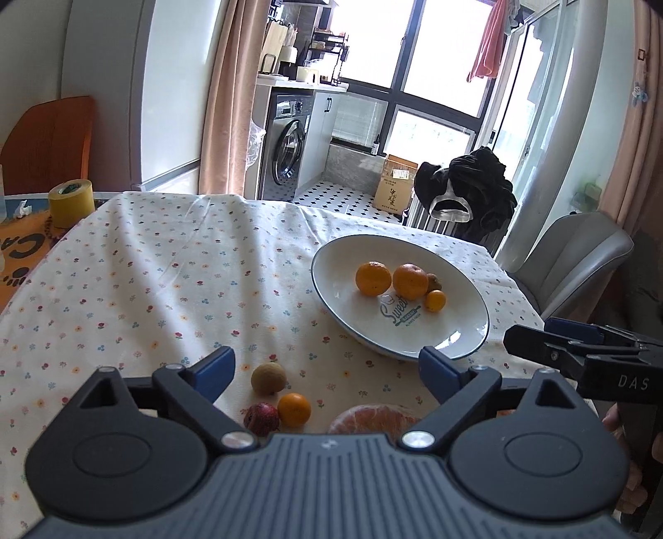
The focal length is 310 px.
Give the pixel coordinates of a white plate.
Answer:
(435, 344)

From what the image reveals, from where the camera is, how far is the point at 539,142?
1163 mm

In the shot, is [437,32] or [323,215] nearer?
[323,215]

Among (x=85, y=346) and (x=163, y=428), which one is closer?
(x=163, y=428)

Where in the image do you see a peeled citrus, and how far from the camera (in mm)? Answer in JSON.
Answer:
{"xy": [373, 419], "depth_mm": 211}

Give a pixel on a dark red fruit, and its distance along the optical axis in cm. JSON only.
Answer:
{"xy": [260, 419], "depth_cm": 19.4}

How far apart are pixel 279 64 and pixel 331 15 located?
3.837 ft

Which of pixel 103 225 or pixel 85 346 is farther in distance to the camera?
pixel 103 225

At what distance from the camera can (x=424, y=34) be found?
196.0 centimetres

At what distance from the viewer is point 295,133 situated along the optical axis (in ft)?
5.993

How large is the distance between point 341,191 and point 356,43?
1.463 meters

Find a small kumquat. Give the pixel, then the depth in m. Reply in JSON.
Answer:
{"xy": [435, 300], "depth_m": 0.347}

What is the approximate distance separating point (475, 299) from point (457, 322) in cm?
3.9

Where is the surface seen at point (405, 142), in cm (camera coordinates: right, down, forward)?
(72.4, -124.6, 262.9)

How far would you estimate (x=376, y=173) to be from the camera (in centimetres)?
274.5

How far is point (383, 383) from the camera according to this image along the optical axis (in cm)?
26.2

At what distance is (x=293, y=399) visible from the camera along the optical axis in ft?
0.694

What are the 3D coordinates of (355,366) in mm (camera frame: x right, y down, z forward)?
(25, 81, 269)

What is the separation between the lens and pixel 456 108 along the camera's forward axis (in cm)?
227.8

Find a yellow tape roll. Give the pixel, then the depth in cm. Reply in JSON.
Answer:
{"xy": [71, 202], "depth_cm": 32.6}

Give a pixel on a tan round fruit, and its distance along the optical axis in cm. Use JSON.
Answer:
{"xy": [268, 377], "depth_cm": 22.1}

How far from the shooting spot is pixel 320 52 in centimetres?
224.5

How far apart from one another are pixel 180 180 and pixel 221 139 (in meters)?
0.240
